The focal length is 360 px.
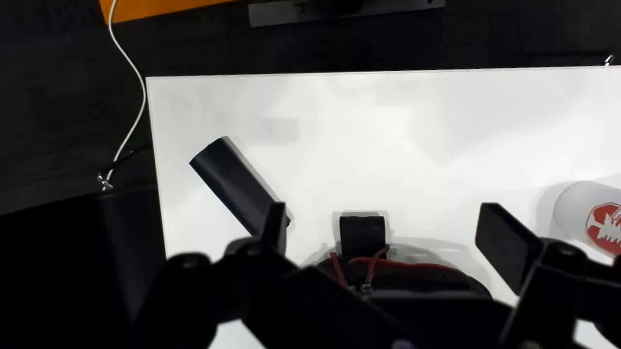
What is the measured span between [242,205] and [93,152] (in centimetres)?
100.9

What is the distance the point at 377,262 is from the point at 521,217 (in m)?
0.246

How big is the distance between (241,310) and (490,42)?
1.295 m

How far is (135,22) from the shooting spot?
117.4 cm

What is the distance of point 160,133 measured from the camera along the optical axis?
0.533 metres

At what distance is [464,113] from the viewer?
1.708ft

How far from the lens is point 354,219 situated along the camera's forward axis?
1.725 ft

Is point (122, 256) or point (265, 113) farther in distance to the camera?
point (122, 256)

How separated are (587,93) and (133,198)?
83.3 cm

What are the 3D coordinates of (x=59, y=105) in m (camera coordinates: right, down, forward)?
(-0.873, -0.245, 1.232)

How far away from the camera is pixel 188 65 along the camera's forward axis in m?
1.197

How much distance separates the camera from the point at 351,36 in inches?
45.93

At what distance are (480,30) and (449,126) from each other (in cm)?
81.8

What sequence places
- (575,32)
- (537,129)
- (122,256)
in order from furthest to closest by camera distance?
1. (575,32)
2. (122,256)
3. (537,129)

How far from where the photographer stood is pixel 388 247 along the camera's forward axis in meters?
0.530

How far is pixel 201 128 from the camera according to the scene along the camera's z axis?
531 millimetres

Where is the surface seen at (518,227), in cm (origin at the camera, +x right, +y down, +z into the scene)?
(7.6, 1.9, 13.2)

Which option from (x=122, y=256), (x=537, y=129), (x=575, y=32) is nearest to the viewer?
(x=537, y=129)

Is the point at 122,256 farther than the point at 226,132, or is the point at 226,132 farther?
the point at 122,256

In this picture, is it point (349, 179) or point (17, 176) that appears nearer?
point (349, 179)

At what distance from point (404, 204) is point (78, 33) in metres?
1.234

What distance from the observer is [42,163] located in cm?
127.8

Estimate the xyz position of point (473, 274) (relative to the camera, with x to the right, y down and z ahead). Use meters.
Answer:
(0.260, 0.159, 0.577)
